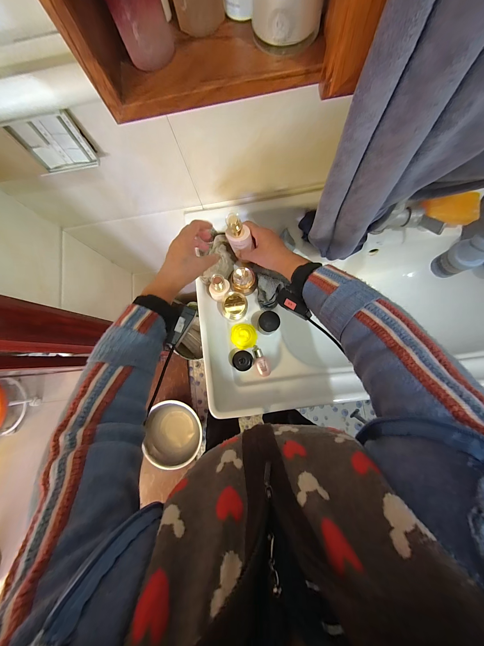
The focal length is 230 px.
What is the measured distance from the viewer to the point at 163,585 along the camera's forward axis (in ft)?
0.479

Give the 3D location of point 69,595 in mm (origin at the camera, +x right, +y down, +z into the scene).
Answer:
(-101, 161, 138)

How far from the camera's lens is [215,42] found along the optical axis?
0.220 m

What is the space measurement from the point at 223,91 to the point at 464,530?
1.197 ft

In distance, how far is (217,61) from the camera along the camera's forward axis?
0.216 metres

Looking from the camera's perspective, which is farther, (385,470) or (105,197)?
(105,197)

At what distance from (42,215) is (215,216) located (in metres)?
0.371

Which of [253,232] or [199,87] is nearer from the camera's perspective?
[199,87]

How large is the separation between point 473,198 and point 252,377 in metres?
0.640

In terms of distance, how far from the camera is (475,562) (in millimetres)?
117

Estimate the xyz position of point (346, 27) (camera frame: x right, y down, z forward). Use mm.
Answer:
(76, -214, 170)

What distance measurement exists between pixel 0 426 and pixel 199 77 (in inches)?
69.98

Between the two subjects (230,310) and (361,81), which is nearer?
(361,81)

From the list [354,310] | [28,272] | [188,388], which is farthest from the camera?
[188,388]

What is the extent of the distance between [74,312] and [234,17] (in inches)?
22.94

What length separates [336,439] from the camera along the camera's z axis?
241mm

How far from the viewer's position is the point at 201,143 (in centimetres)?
39.3

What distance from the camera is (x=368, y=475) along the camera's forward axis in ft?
0.575

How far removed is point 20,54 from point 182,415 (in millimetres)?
1298

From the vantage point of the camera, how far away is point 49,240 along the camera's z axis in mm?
518

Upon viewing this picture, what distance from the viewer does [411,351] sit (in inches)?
9.82

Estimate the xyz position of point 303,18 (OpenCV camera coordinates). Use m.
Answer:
(0.050, -0.246, 0.190)

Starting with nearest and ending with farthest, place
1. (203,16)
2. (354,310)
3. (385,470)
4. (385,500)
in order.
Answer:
(385,500) → (385,470) → (203,16) → (354,310)
